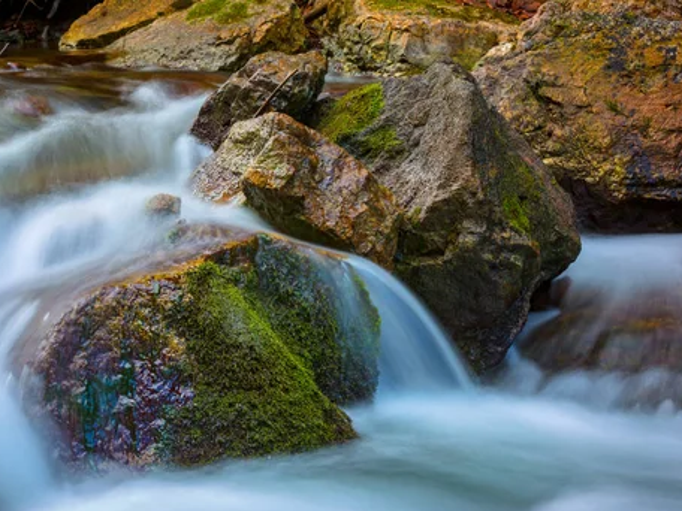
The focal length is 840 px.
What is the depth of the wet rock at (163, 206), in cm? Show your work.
Edges: (145, 204), (181, 204)
Real span ≈ 20.8 cm
Span in pixels = 181 - 145 = 36 px
Depth = focal length * real span / span in pixels = 840 * 20.8 / 36 = 485.3 cm
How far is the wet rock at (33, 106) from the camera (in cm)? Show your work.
Edges: (13, 103), (53, 109)
Real span ≈ 36.5 cm
Span in pixels = sqrt((53 - 13)^2 + (109 - 103)^2) = 40 px
Depth = focal length * real span / span in pixels = 840 * 36.5 / 40 = 766.5 cm
